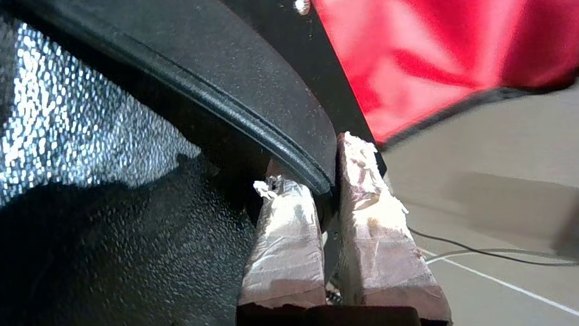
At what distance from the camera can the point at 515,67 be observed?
0.833 feet

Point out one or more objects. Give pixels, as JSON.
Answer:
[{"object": "case", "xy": [229, 94]}]

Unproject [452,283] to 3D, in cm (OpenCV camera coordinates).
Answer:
(34.3, 25.5, 70.5)

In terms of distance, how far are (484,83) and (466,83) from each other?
0.014 meters

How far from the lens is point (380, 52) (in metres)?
0.250

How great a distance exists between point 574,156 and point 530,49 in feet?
0.424

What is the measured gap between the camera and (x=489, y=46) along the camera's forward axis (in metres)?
0.239

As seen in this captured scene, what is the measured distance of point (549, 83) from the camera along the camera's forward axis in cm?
25.4

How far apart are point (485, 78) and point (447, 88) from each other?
28 millimetres

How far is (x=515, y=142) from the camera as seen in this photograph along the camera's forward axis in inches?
12.67

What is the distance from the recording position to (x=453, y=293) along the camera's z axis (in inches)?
27.29

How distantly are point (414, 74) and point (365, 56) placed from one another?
44 millimetres

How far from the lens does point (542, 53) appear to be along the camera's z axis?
0.238m

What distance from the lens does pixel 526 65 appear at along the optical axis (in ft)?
0.821

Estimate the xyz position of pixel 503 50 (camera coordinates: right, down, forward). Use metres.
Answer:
(0.155, -0.082, 0.242)
